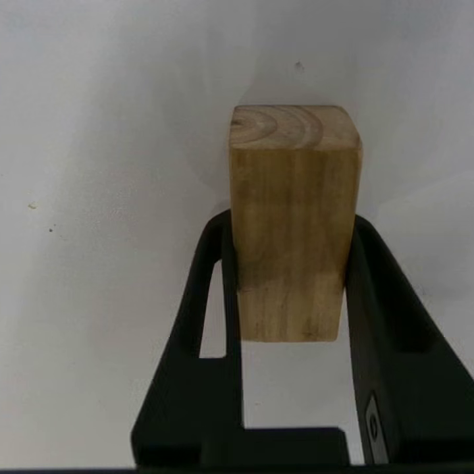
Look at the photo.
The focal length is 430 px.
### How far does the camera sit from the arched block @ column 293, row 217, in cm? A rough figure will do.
Approx. 10 centimeters

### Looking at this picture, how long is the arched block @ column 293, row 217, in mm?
Approx. 65 millimeters

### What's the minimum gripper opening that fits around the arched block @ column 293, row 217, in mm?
Approx. 29 millimeters

